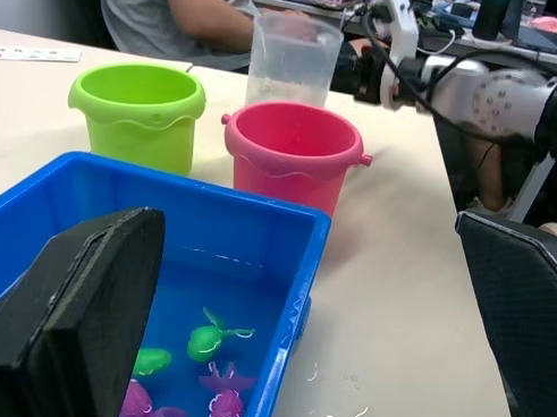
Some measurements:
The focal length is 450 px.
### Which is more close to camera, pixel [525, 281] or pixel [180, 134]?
Pixel [525, 281]

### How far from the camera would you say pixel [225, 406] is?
About 24.1 centimeters

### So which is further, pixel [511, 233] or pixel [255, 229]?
Pixel [255, 229]

